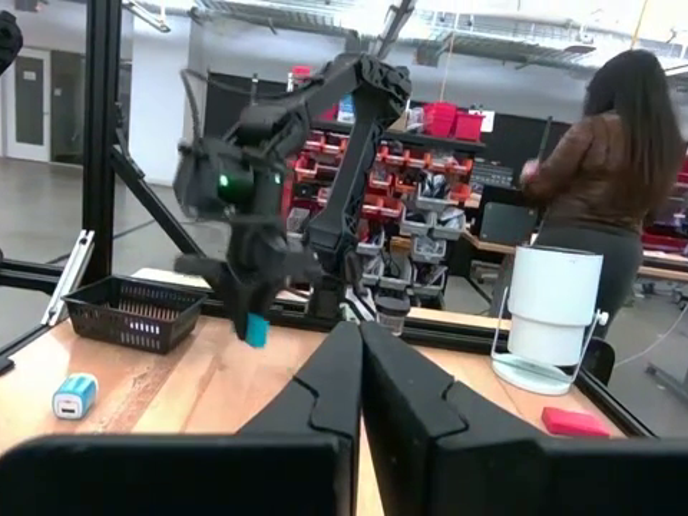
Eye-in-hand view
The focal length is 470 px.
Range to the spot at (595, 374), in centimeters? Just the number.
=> 72.2
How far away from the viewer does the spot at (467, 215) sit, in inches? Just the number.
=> 93.3
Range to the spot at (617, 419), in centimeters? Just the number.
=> 58.5
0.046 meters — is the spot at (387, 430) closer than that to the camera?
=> no
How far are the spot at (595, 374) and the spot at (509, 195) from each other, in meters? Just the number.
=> 1.604
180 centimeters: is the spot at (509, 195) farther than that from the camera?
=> yes
